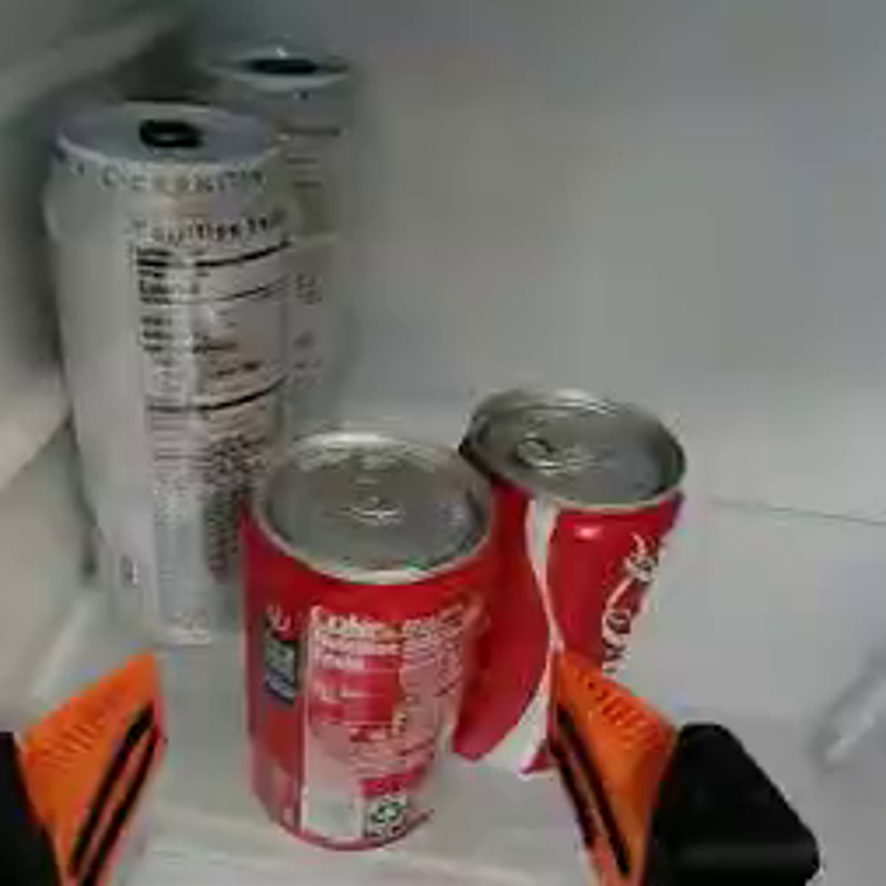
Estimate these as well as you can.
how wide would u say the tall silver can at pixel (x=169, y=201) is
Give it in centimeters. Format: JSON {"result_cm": 6.0}
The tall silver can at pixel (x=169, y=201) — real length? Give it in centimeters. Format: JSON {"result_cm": 15.9}
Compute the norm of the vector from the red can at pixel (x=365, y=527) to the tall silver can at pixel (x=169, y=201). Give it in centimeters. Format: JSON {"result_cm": 9.2}
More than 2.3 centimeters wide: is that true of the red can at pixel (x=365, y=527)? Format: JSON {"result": true}
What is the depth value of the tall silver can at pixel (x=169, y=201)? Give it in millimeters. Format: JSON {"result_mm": 199}
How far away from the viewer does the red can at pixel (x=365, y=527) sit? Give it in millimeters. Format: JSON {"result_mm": 186}
